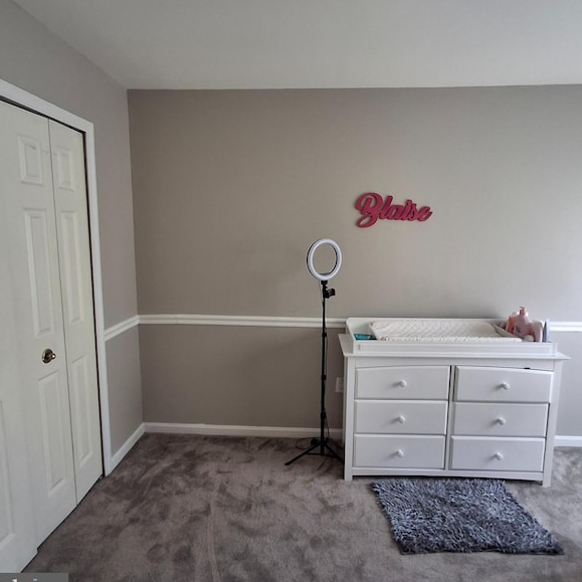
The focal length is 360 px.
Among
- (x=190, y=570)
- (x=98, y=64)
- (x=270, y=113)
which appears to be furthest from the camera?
(x=270, y=113)

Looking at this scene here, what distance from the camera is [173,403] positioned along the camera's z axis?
281 centimetres

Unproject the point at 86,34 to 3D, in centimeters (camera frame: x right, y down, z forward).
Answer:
(-103, -129, 179)

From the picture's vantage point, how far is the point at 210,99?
8.21ft

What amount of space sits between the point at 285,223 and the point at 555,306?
6.63ft

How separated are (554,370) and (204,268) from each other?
2356 millimetres

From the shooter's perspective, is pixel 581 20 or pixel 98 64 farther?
pixel 98 64

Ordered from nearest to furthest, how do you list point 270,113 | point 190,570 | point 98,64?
point 190,570 → point 98,64 → point 270,113

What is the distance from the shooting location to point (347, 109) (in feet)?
8.18

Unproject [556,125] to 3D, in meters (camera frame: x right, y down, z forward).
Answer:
(1.80, -1.13, 2.47)

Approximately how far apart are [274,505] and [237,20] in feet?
8.28

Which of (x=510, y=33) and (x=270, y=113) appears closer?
(x=510, y=33)

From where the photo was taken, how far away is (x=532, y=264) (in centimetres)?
260

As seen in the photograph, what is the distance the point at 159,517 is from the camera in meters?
1.99

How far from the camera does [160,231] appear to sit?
8.66 ft

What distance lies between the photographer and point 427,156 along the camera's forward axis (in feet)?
8.32

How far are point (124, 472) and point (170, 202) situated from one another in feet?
6.07

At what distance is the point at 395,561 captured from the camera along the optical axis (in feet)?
5.73

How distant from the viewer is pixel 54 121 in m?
1.80

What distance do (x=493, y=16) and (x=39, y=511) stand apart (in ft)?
10.4

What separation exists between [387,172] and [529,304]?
1395 millimetres

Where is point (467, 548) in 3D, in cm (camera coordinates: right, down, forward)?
(86, 126, 181)

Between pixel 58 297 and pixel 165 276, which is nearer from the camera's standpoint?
pixel 58 297
